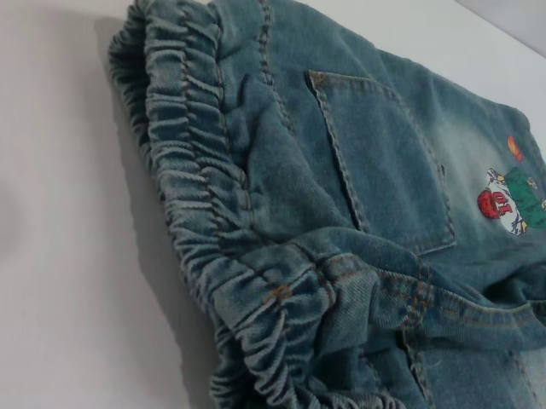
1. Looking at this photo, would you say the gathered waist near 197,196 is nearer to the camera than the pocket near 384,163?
yes
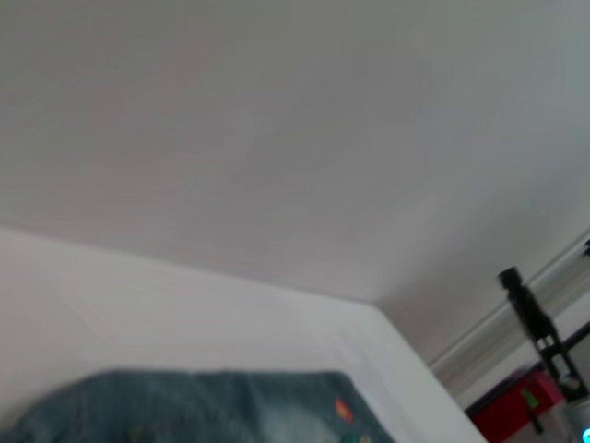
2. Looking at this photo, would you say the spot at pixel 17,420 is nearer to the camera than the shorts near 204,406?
yes
